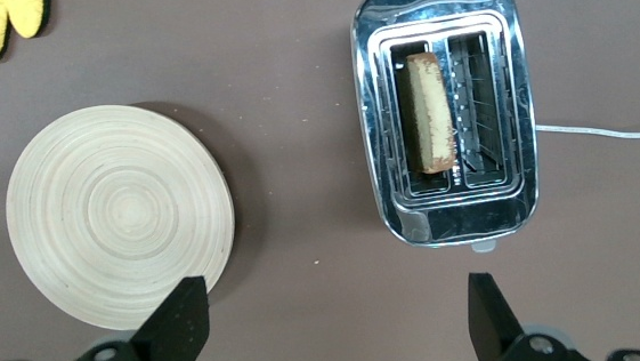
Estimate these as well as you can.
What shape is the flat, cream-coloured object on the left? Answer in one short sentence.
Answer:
It is round, like a disc.
how far in front of the tool tip is the toaster at (445, 126), along the approach
Answer:
0.194 meters.
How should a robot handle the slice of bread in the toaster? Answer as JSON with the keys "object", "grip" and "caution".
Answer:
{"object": "slice of bread", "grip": "pinch gently on its two flat faces and lift straight up", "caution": "do not squeeze hard, and avoid touching the inside of the slot"}
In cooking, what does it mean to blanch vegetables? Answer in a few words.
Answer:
Boil briefly, then cool quickly
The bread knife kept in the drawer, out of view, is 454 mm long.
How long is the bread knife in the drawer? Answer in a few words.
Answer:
454 mm
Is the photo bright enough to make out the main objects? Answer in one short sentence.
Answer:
Yes, the lighting is bright enough to see the main objects clearly.
Across and up/down, how far is the toaster at (445, 126) from where the TCP is pointing?
Answer:
Right by 0.075 meters and up by 0.034 meters.
